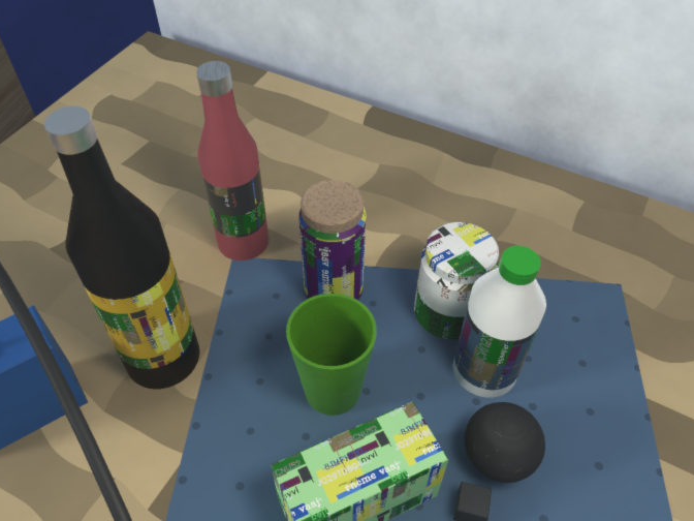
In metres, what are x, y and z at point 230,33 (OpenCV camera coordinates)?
(-0.180, -0.351, 1.009)

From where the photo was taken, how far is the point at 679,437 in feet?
2.010

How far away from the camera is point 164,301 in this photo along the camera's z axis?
0.552m

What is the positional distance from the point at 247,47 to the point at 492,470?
0.737m

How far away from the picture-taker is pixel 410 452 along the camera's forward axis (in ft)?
1.689

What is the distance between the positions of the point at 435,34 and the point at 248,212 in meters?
0.352

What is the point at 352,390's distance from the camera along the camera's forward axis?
58.4 cm

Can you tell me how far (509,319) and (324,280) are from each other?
0.626ft

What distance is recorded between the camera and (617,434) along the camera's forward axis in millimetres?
613

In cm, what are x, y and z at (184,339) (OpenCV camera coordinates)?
(-15.3, 7.4, 60.9)

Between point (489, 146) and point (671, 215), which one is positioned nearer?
point (671, 215)

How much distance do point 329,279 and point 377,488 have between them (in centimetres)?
21.9

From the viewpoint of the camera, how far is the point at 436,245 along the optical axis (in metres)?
0.614

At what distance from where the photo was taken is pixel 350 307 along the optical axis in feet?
1.910

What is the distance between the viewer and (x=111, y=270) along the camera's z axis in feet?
1.616

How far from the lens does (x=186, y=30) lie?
41.44 inches

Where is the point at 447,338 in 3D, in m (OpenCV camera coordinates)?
(0.101, 0.079, 0.668)

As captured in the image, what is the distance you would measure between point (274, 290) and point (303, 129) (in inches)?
10.71

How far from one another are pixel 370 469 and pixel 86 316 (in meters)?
0.364
